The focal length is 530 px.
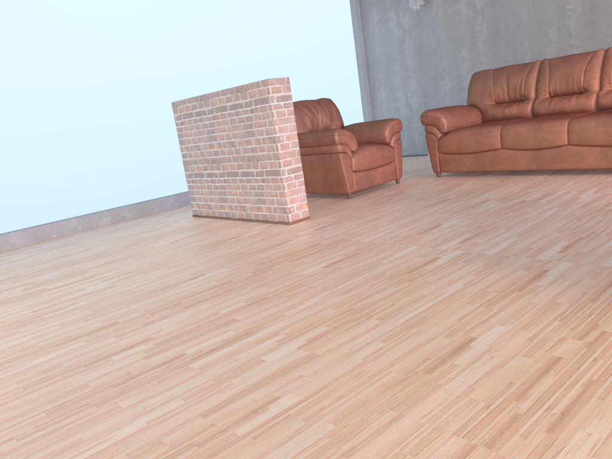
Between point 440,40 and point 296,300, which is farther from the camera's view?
point 440,40

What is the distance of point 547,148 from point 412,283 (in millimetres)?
2688

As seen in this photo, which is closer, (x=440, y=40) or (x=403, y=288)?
(x=403, y=288)

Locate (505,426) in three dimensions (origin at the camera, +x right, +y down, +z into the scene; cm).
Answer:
(47, 46, 124)

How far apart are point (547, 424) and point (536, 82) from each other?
4.47 metres

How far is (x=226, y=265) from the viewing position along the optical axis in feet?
10.0

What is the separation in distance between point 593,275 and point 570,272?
3.5 inches

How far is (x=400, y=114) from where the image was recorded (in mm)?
7417

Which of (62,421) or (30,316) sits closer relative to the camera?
(62,421)

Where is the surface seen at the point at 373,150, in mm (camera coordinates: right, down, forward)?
(617, -720, 4818)

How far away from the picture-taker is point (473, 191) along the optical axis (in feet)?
13.7

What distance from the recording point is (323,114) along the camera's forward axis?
17.3ft

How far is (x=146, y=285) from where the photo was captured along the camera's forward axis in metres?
2.88

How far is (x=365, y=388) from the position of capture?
1.49 m

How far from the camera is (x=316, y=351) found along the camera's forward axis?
5.83 ft

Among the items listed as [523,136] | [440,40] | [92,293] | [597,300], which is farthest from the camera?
[440,40]

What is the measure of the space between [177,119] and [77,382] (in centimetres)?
334

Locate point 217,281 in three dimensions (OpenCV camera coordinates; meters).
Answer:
(-0.46, 0.27, 2.76)

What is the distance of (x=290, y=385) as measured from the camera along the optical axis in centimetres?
158

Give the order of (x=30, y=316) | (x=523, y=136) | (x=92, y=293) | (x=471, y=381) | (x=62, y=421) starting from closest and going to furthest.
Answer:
1. (x=471, y=381)
2. (x=62, y=421)
3. (x=30, y=316)
4. (x=92, y=293)
5. (x=523, y=136)

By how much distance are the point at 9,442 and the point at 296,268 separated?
1.57 m

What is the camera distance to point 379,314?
2006 mm

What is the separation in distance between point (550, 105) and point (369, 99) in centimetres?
330
